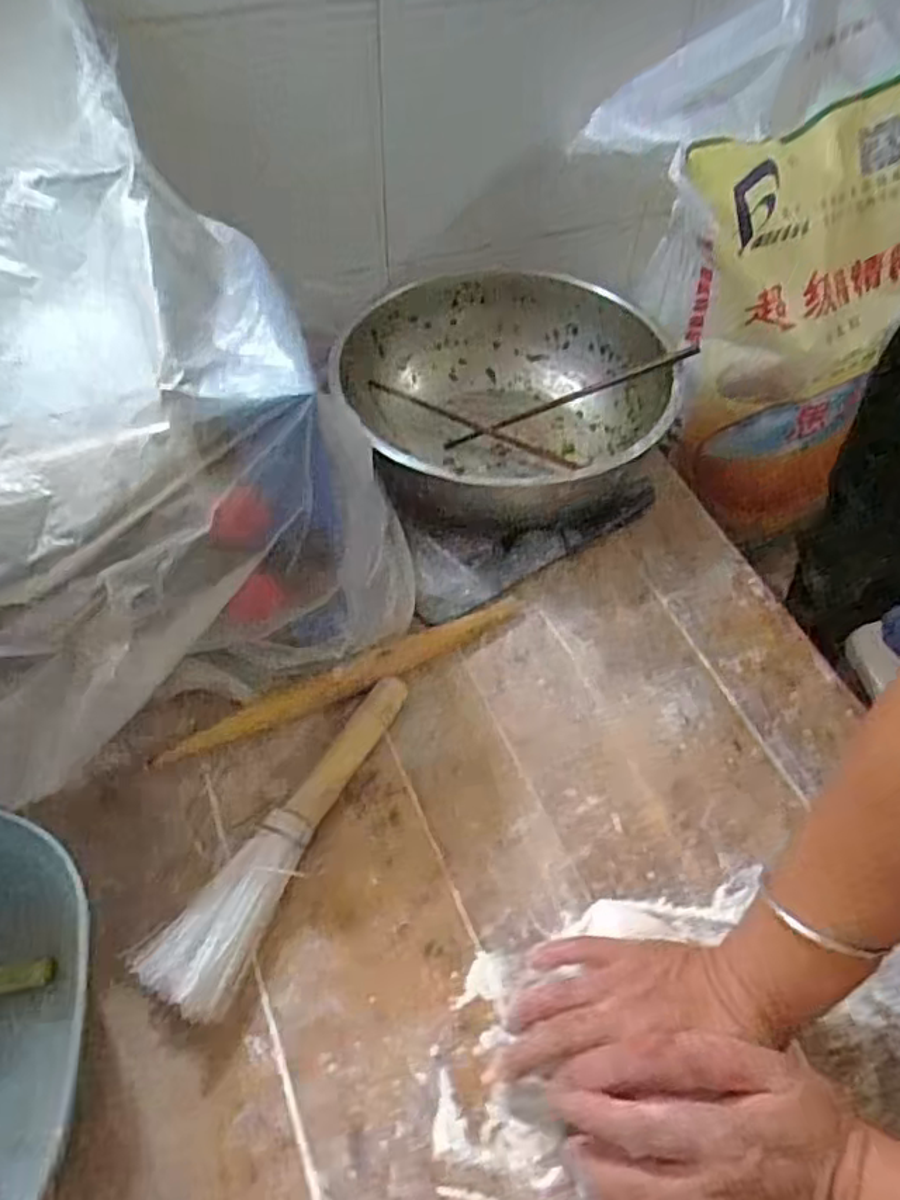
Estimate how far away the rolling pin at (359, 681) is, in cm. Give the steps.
Edge pixels: (152, 762), (522, 607)
Real span ~ 30.6 cm
Apparent span = sqrt((522 - 152)**2 + (762 - 607)**2) = 401 px
Focal length ~ 790 px
Distance from the camera = focal length * real span / apparent span = 790 * 30.6 / 401 = 60.3 cm
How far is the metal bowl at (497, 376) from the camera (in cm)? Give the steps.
Edge pixels: (331, 367), (677, 367)
Real span ~ 32.2 cm
Apparent span = 677 - 331 = 346 px
Distance from the camera = focal length * real span / apparent span = 790 * 32.2 / 346 = 73.5 cm
